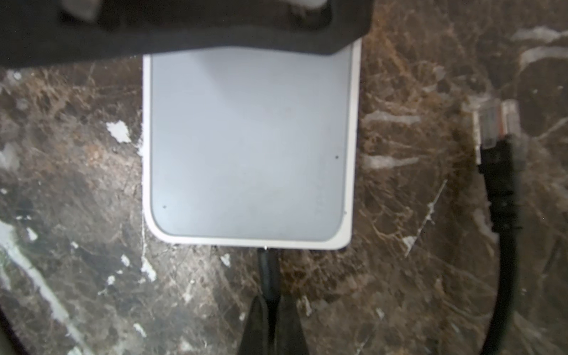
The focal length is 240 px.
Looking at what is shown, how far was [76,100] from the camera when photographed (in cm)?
9.5

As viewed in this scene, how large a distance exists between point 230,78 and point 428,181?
0.088m

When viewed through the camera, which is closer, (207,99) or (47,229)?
(207,99)

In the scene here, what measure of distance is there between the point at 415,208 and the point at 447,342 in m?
0.058

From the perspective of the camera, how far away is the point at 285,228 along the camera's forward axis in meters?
0.079

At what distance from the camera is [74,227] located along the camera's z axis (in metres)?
0.099

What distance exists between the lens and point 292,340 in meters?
0.070

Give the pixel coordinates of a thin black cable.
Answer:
[266,268]

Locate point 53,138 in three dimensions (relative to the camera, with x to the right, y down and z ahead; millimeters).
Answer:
(-97, -16, 96)

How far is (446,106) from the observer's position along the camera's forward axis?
0.101m

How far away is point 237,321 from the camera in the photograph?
0.105 meters

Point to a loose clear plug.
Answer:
(493, 118)

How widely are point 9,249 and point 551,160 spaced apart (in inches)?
9.20

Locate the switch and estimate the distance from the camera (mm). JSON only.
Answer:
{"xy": [249, 144], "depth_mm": 77}

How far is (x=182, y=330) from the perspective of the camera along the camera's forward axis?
10.5 cm

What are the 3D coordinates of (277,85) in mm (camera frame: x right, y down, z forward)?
(-2, -28, 76)

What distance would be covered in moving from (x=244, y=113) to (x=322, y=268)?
69mm

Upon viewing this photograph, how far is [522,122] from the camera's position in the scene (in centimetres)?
10.3

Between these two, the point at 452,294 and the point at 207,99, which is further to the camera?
the point at 452,294
